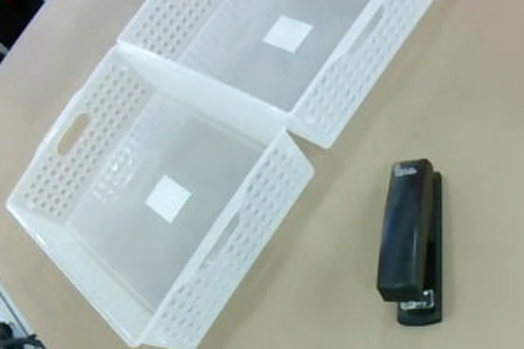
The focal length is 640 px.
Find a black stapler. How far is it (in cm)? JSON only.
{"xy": [411, 262], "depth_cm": 41.2}
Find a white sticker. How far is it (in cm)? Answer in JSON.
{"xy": [290, 32], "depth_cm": 63.2}
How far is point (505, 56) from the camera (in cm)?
50.5
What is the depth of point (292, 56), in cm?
61.7
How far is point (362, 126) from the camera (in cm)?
54.4
